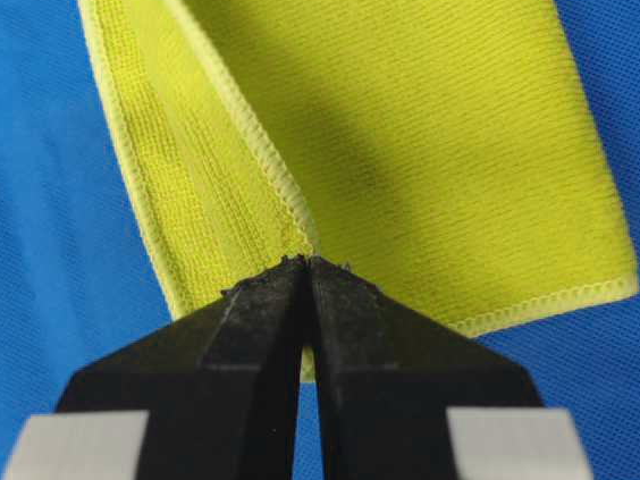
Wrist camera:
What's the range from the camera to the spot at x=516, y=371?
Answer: Around 8.6 centimeters.
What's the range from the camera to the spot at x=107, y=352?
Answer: Around 22.8 centimeters.
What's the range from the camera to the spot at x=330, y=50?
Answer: Around 20.1 centimeters.
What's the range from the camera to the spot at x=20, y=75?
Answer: Around 24.1 centimeters.
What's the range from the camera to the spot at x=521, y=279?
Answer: Around 19.1 centimeters.
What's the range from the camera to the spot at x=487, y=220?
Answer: Around 19.3 centimeters.
